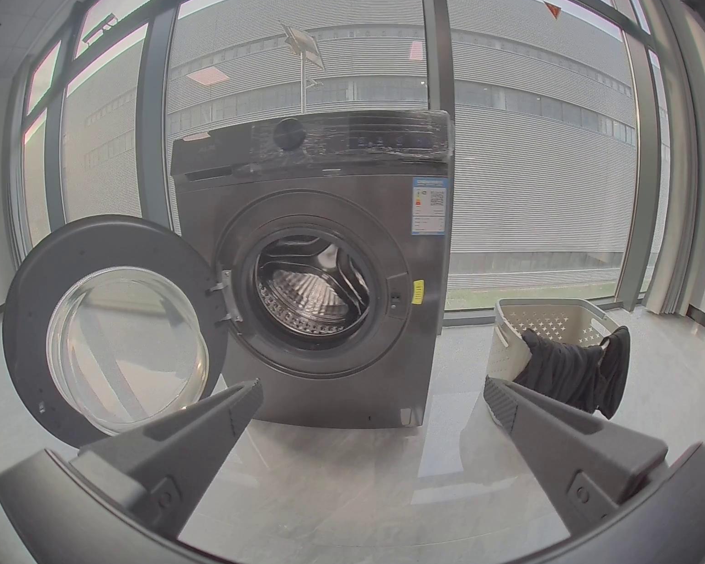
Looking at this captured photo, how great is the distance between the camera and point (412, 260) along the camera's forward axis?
453 mm

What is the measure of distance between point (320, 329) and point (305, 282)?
0.130 meters

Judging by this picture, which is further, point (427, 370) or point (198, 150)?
point (427, 370)

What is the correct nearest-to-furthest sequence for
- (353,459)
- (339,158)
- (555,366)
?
(339,158) → (555,366) → (353,459)

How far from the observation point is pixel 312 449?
0.615m

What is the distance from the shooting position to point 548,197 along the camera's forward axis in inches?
37.13

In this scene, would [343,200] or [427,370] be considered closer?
[343,200]

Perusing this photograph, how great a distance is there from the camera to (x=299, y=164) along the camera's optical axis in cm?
39.4

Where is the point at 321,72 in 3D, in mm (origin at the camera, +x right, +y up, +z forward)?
(-155, 925, 824)

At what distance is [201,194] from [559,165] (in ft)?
4.945

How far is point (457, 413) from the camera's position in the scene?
68.7 centimetres

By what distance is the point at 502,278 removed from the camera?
1.129 metres

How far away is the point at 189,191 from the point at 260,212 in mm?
179

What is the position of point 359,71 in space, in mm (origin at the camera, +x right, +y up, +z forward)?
(15, 919, 812)

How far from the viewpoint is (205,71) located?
2.720ft

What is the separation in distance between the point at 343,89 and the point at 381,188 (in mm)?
815

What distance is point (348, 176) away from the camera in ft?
1.309

